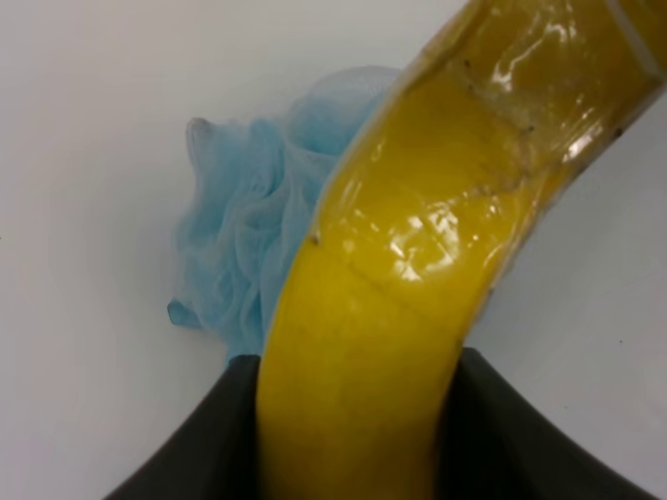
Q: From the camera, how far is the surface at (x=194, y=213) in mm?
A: Somewhere near 232 millimetres.
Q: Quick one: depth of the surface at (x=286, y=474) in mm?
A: It's roughly 98 millimetres from the lens.
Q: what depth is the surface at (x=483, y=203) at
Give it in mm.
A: Around 95 millimetres.
